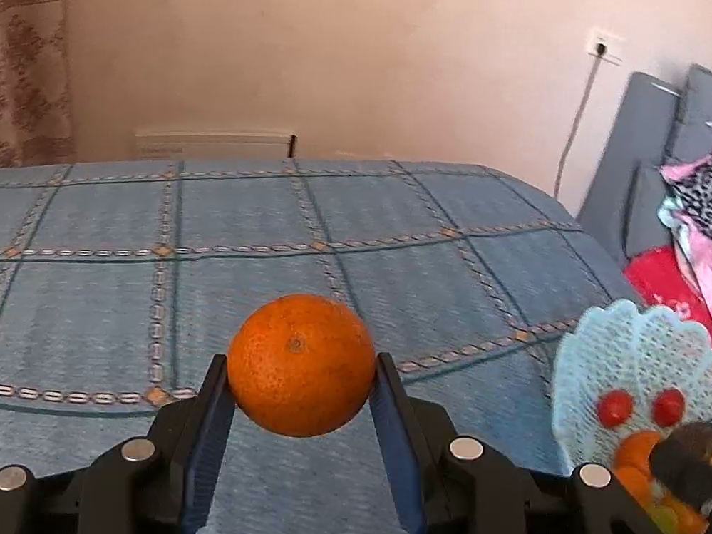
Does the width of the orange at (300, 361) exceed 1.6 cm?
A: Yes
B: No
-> A
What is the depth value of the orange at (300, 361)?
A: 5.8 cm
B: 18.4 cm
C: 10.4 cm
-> C
